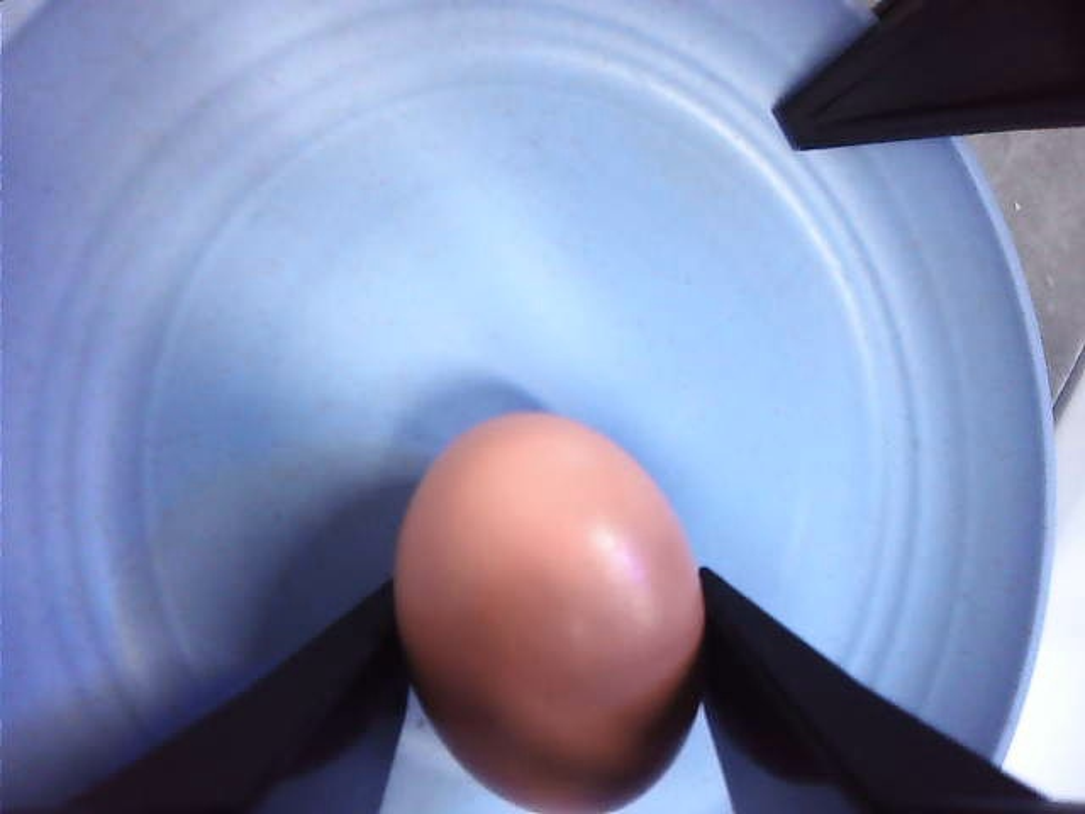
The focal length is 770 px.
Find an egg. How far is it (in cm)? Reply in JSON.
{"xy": [551, 611], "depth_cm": 9.5}
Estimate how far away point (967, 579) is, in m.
0.16
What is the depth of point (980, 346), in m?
0.16
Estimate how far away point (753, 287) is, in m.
0.15
